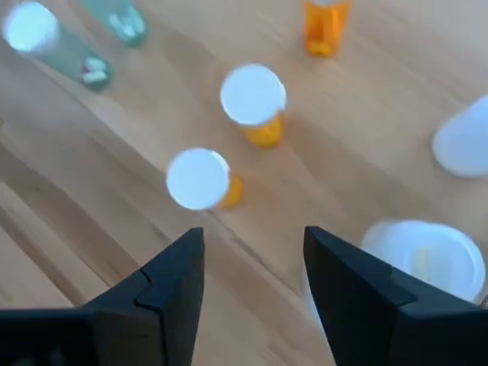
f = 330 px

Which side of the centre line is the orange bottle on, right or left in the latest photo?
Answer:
right
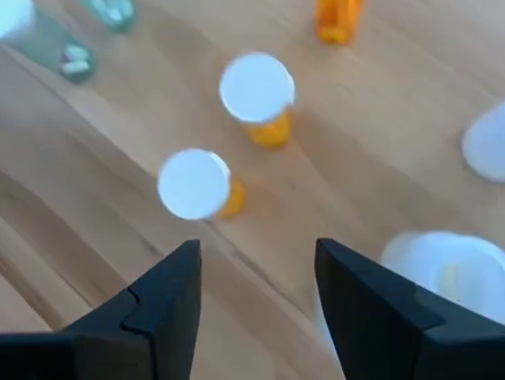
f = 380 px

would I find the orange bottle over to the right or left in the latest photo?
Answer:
right
